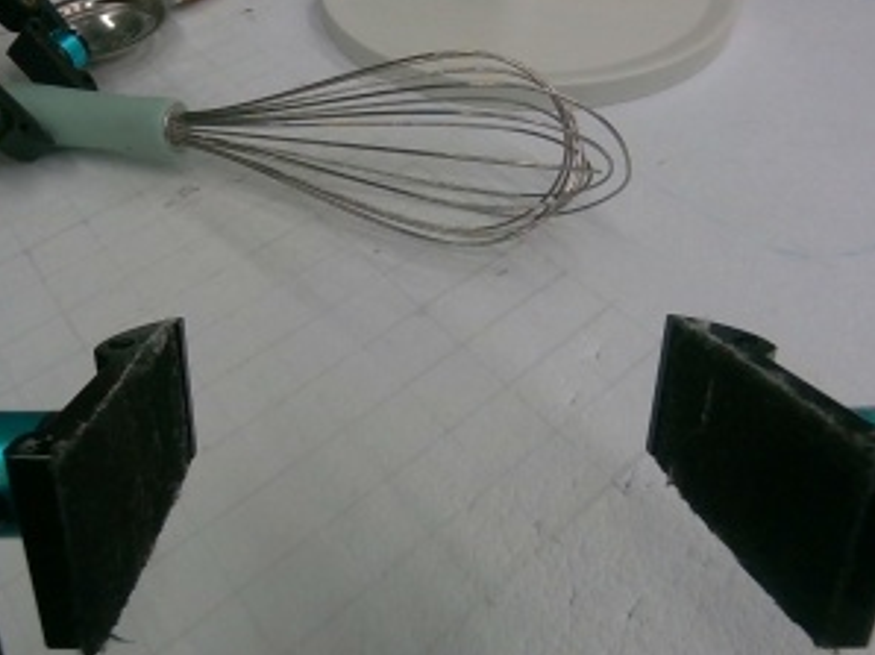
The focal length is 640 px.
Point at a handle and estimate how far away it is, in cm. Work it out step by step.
Location: (89, 118)
Endpoints: (90, 149), (96, 91)
Apparent size = √((96 - 90)² + (149 - 91)²) = 58 px
True size ≈ 2.3 cm
Distance from the camera = focal length · true size / apparent size = 640 · 2.3 / 58 = 25.4 cm
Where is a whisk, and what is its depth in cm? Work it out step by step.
Location: (436, 139)
Endpoints: (60, 146), (623, 146)
Apparent size = 623 - 60 = 563 px
True size ≈ 23.3 cm
Distance from the camera = focal length · true size / apparent size = 640 · 23.3 / 563 = 26.5 cm
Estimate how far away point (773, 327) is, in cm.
19.7
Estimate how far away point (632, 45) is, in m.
0.278
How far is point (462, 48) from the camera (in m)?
0.286
